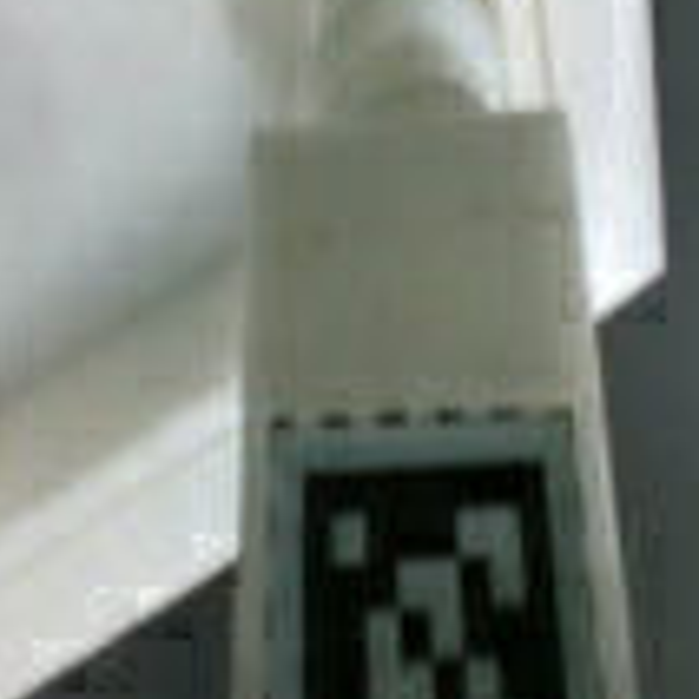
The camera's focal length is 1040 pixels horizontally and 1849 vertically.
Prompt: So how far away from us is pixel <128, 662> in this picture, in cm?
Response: approx. 28.9 centimetres

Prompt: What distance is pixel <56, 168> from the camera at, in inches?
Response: approx. 8.9 inches

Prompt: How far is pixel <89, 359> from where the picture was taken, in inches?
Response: approx. 9.6 inches

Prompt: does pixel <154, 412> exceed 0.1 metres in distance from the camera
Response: yes

